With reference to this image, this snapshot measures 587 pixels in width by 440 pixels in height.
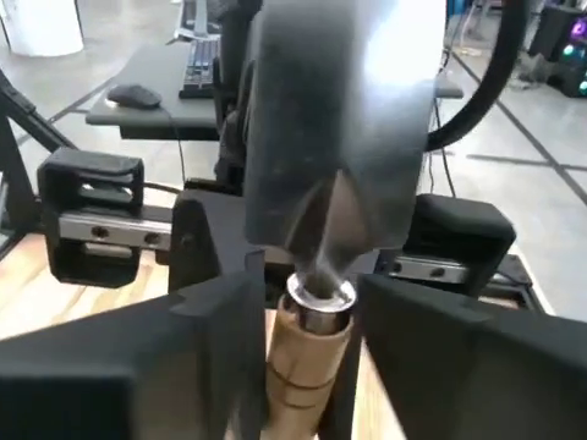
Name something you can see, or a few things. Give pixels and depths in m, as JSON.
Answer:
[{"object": "metal collar", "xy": [321, 293], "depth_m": 0.095}]

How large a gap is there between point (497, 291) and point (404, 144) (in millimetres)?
546

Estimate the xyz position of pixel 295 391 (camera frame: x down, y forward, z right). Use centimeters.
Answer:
(4.4, 10.2, 0.0)

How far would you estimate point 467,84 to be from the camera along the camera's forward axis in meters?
3.911

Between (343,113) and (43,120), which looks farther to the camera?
(43,120)

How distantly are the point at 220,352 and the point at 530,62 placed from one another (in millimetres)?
5259

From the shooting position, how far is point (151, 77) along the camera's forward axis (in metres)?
0.958

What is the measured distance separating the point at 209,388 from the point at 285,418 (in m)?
0.051

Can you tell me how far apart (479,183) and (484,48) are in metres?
3.293

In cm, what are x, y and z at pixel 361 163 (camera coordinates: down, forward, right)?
(-1.2, 8.6, 1.4)

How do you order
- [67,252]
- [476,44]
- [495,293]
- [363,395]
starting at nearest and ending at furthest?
1. [67,252]
2. [363,395]
3. [495,293]
4. [476,44]

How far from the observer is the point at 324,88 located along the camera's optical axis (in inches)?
3.25

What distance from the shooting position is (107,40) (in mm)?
4105

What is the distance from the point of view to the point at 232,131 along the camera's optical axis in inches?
6.28

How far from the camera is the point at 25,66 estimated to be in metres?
3.359

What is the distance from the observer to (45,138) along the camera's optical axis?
1.586ft

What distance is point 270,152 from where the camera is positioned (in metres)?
0.087

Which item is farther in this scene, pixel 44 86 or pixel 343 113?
pixel 44 86
